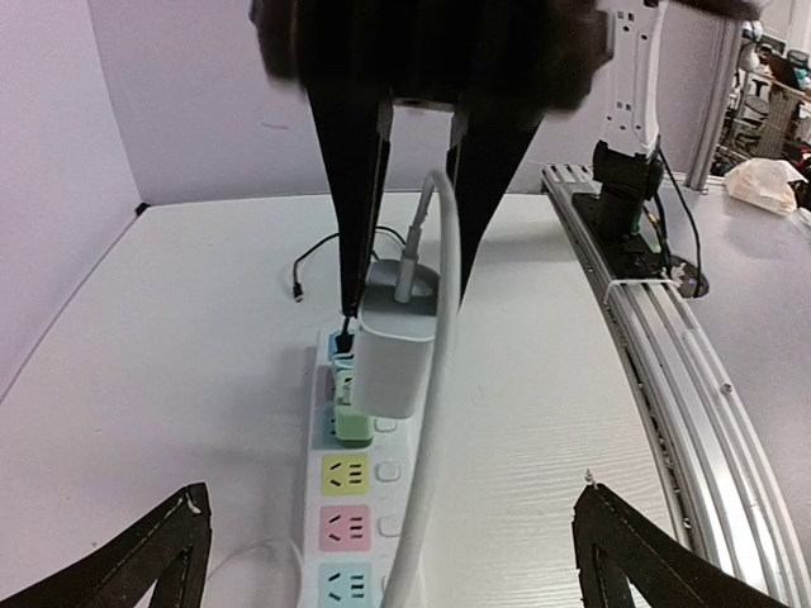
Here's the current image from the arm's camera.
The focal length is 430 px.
Shift needed to aim at the white charger @ (388, 362), excluding any forward motion in millimeters?
Answer:
left: 1 mm, up: 10 mm
How much further along its pointing direction must the tool tip go to reach the level of the white charger @ (388, 362) in millimeters?
Answer:
53 mm
